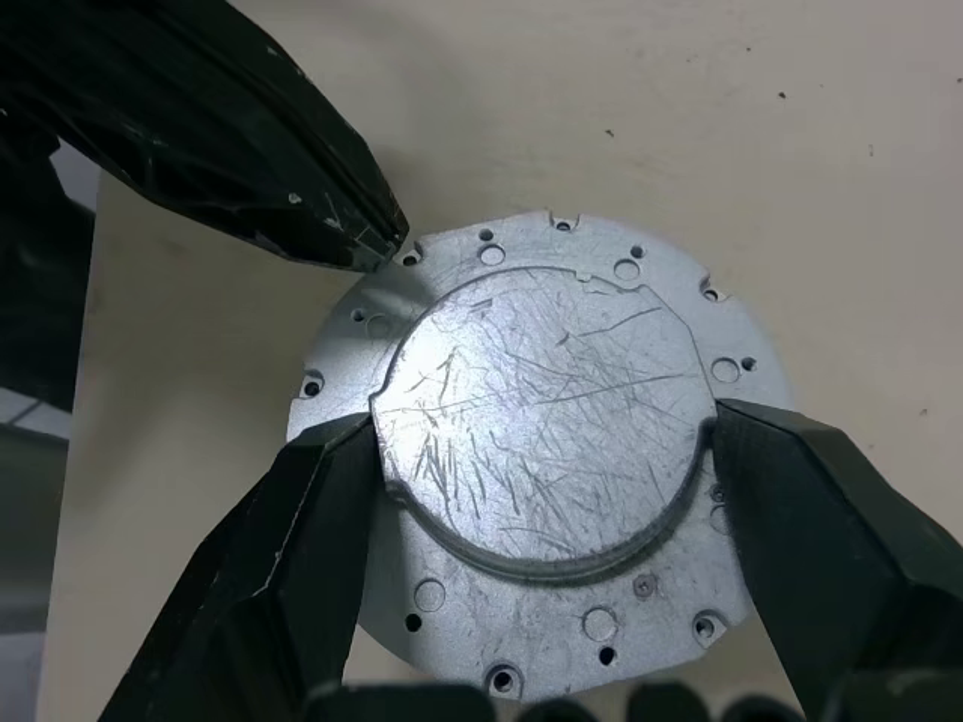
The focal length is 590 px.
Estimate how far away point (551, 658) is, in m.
0.085
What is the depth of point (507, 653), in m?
0.085
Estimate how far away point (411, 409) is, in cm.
9.9
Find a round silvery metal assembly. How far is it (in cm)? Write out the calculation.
Pixel: (539, 361)
Endpoints: (467, 229), (640, 674)
Span in the image = sqrt((640 - 467)**2 + (674 - 229)**2) = 477 px
Actual span ~ 8.0 cm
Distance from the camera = focal length * actual span / span in the image = 590 * 8.0 / 477 = 9.9 cm
